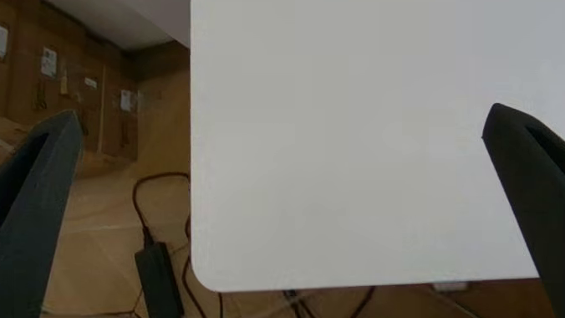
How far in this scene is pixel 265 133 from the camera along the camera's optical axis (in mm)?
459

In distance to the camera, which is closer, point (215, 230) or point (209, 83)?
point (215, 230)

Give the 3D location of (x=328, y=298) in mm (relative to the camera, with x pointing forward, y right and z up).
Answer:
(1170, 95, -298)

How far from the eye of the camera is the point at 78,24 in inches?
49.31

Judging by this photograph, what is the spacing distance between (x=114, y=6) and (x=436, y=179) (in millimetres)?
1004

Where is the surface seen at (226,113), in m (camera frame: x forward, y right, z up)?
(0.479, -0.051, 0.041)

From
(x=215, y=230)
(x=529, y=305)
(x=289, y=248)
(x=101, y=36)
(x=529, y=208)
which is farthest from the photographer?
(x=101, y=36)

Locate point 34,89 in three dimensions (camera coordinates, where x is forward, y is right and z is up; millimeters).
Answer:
(1094, -519, 144)

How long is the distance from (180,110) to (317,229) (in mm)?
1057

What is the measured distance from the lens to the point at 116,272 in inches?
54.72

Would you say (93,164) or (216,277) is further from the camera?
(93,164)

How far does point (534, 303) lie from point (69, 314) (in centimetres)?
112.0

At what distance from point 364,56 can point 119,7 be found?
91.2 centimetres

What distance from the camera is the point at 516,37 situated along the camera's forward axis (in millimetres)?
395

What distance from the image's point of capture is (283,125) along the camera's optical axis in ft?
1.488

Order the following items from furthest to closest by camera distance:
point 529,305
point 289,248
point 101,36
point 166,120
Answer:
point 166,120
point 101,36
point 529,305
point 289,248

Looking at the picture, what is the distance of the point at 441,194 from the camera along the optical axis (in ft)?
1.287

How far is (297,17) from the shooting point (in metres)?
0.471

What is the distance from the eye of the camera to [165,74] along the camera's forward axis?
1.462 m

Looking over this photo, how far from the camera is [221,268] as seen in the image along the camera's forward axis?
447 millimetres

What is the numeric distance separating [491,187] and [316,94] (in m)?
0.152

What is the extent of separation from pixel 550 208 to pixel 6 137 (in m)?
1.202
